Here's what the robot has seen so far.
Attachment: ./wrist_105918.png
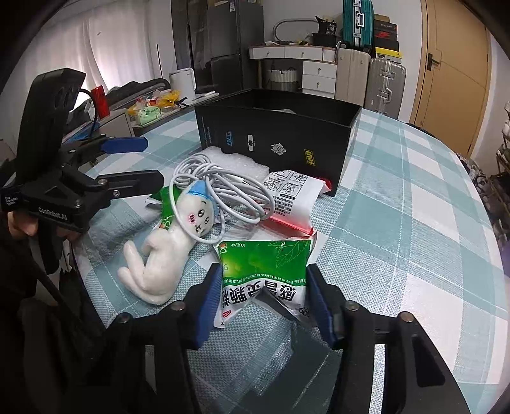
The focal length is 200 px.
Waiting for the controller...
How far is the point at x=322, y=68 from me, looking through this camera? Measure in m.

1.40

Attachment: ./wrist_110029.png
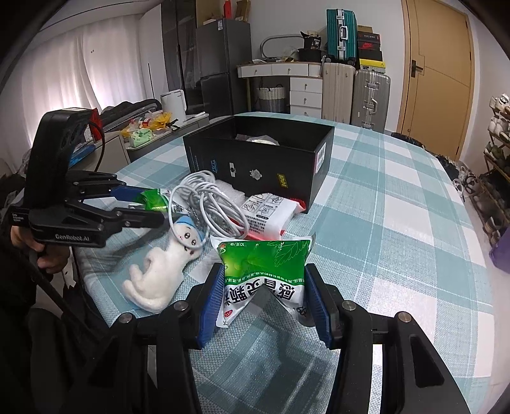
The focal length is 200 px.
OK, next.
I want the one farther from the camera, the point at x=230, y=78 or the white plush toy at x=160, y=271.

point at x=230, y=78

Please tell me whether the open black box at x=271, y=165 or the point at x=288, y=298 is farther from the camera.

open black box at x=271, y=165

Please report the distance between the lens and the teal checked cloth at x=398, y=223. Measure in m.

0.20

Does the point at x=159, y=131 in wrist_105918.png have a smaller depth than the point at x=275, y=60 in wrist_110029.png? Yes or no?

yes

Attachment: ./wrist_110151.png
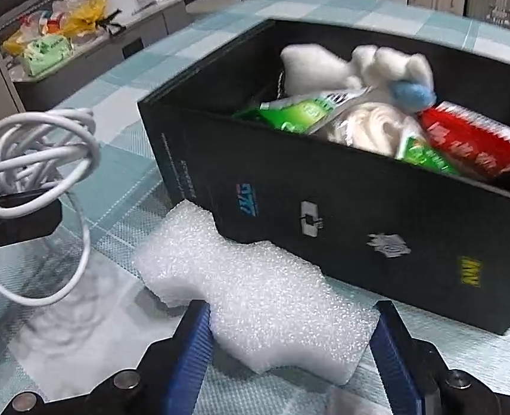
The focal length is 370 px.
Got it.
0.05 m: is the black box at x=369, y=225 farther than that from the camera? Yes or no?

yes

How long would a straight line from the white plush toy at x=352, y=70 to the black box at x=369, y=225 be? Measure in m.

0.10

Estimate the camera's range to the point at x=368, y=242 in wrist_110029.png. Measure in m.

0.18

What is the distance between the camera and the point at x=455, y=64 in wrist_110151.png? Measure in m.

0.17

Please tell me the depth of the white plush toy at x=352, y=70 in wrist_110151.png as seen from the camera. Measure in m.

0.19

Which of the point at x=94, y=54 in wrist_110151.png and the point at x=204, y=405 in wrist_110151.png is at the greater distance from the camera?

point at x=94, y=54 in wrist_110151.png

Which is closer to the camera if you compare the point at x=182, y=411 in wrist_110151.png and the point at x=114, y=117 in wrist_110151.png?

point at x=182, y=411 in wrist_110151.png

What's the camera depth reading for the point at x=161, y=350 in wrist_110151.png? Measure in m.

0.09

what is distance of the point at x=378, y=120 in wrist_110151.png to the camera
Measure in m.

0.16

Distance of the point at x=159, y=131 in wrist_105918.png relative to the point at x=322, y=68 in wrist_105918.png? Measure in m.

1.83

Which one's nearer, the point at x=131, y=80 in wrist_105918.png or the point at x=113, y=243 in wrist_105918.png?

point at x=113, y=243 in wrist_105918.png

